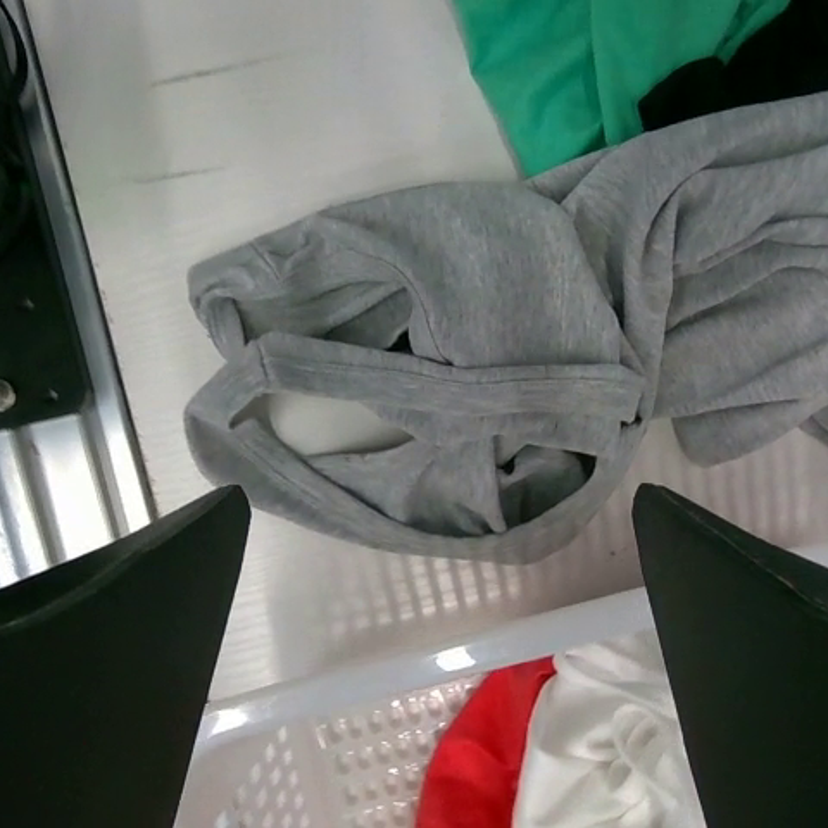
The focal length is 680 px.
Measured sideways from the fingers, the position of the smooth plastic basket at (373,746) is 3.2 cm to the left.
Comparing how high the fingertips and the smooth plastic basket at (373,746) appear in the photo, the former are higher.
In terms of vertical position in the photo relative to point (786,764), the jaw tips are further up.
